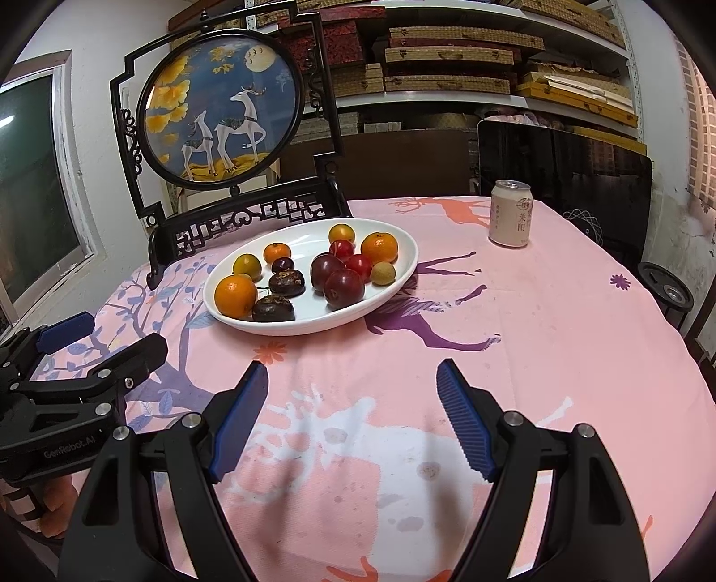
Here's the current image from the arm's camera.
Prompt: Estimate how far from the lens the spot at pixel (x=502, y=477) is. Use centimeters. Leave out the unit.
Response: 5.1

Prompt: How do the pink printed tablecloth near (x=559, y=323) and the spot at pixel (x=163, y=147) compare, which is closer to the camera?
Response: pink printed tablecloth near (x=559, y=323)

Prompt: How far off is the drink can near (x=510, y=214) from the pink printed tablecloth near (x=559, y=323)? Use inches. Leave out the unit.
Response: 7.0

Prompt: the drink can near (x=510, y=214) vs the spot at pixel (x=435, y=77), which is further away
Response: spot at pixel (x=435, y=77)

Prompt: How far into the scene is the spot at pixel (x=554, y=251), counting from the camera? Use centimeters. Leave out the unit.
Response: 32.3

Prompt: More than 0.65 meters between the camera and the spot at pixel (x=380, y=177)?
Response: Yep.

